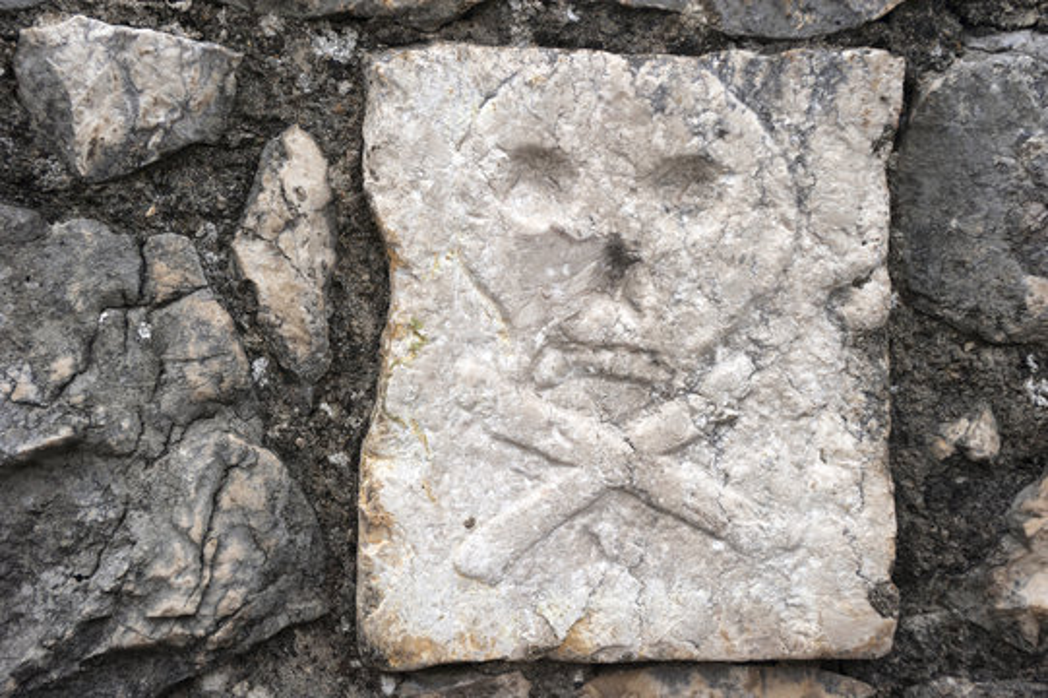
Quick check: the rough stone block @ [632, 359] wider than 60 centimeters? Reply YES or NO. NO
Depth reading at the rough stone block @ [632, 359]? 69.2 centimeters
